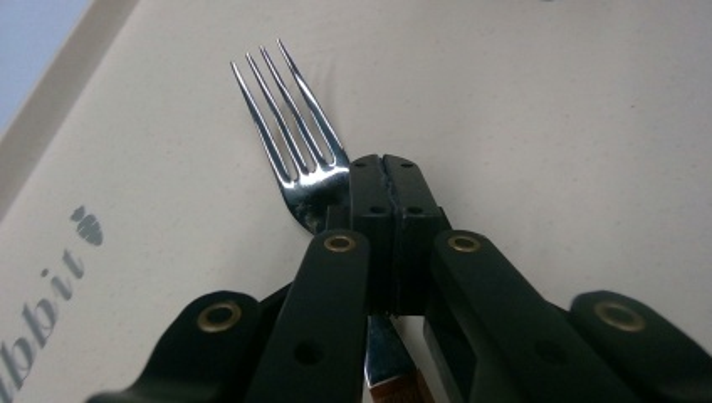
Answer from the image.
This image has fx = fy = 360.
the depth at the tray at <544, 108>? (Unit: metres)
0.109 meters.

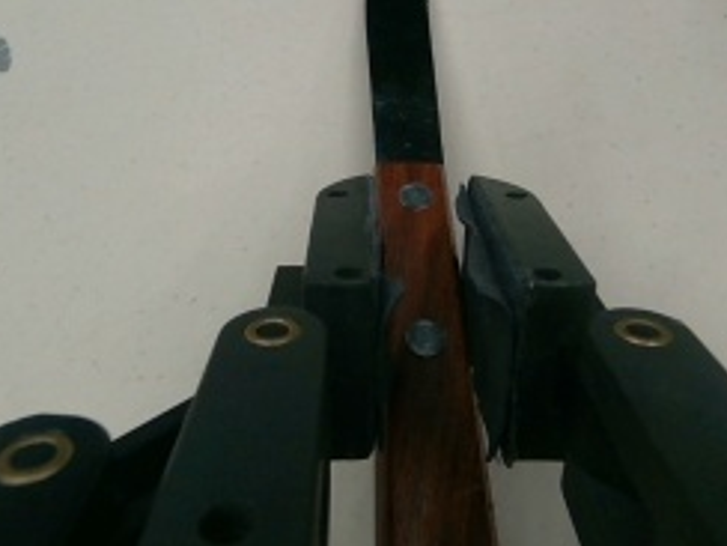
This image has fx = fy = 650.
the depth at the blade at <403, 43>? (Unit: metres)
0.142 meters.

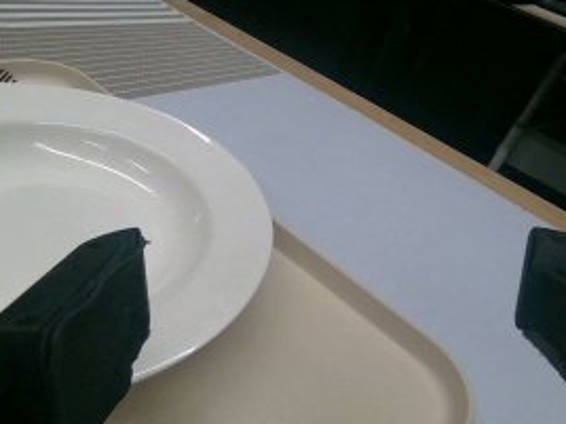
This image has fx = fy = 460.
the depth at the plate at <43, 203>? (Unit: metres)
0.247 meters.

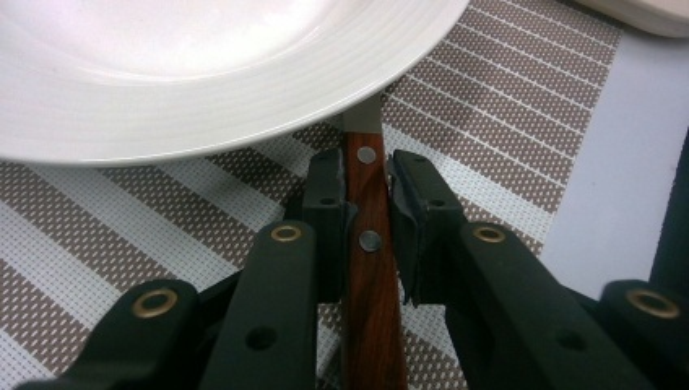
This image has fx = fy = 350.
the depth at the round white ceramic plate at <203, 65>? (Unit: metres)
0.119 meters.

